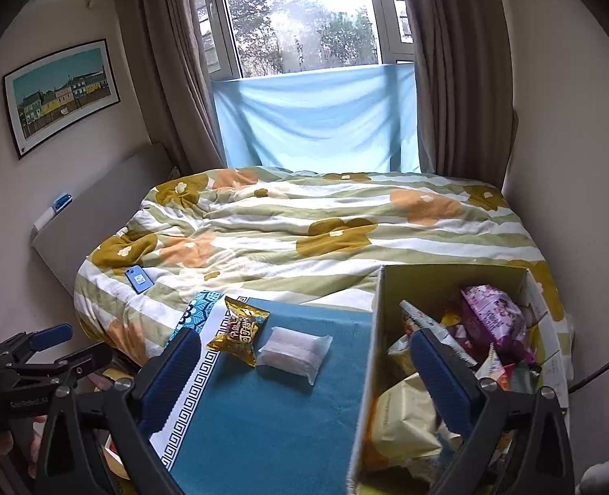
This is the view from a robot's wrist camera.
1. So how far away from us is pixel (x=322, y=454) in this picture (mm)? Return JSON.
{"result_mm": 248}
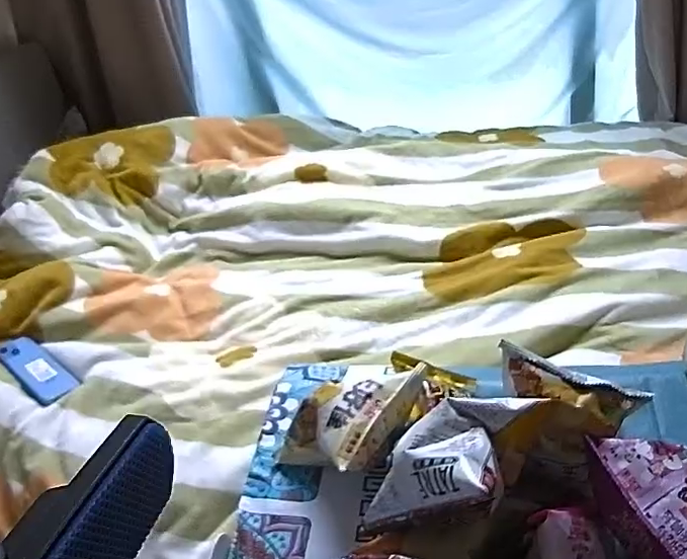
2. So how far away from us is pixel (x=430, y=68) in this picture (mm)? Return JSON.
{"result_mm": 1586}
